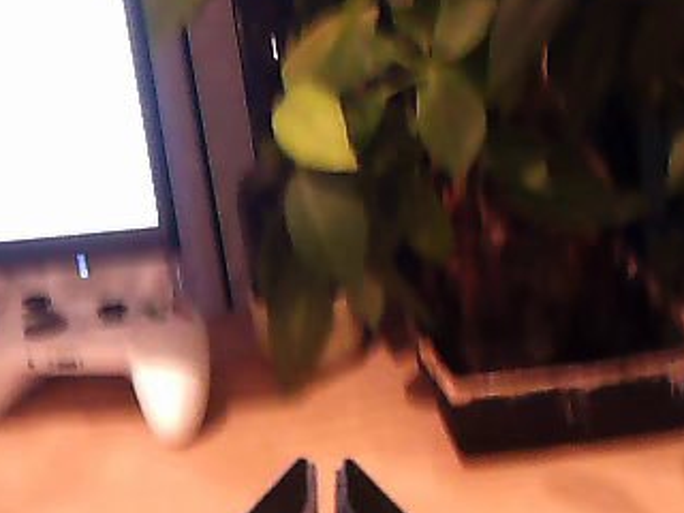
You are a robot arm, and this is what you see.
The straight-line distance between the potted plant at (552, 195) and the white game controller at (71, 355) is 0.265 meters.
With the potted plant at (552, 195) set to zero depth, pixel (223, 430) sits at 0.073 meters.
The distance separating pixel (86, 20) and pixel (576, 311) is roughly 0.281 meters.
In this image, the depth of the white game controller at (71, 355) is roughly 0.516 meters.
Between pixel (71, 144) and pixel (319, 268), the distance is 0.121 meters.
Pixel (86, 20) sits 0.401 meters from the camera.
Looking through the camera, pixel (71, 144) is about 0.418 meters away.
